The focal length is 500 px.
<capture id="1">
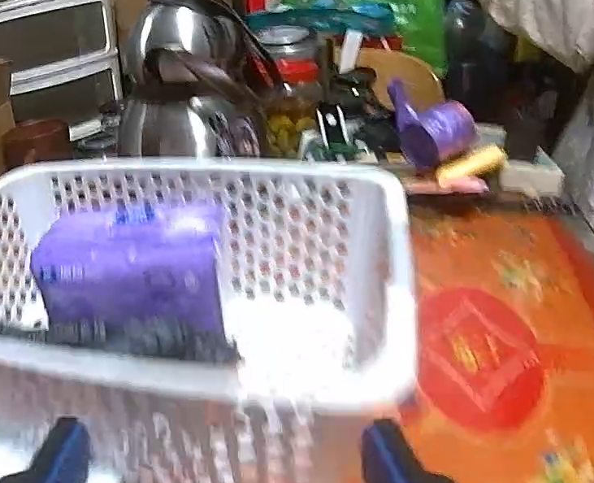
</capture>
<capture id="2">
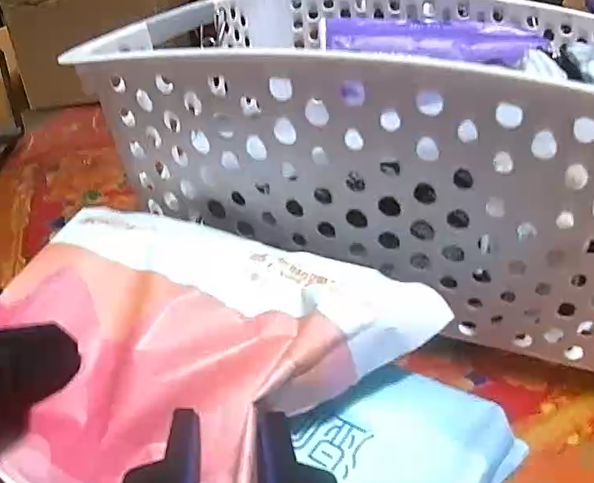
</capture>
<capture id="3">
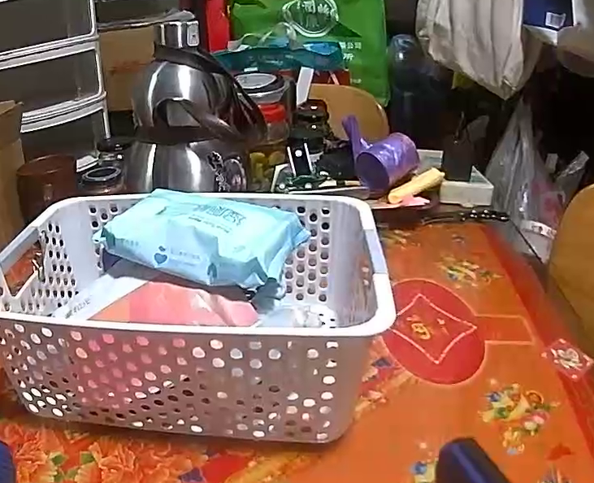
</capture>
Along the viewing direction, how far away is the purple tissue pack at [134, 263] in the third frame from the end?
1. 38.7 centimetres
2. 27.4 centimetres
2
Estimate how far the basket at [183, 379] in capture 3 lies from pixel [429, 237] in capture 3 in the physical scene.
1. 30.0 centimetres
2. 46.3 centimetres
2
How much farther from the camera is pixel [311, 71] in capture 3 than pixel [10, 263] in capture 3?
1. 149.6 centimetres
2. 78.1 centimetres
2
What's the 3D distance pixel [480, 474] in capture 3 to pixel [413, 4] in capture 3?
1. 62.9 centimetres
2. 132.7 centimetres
2
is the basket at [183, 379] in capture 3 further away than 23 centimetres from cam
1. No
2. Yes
2
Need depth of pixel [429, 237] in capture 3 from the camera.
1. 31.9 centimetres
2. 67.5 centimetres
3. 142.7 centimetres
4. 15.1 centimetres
2
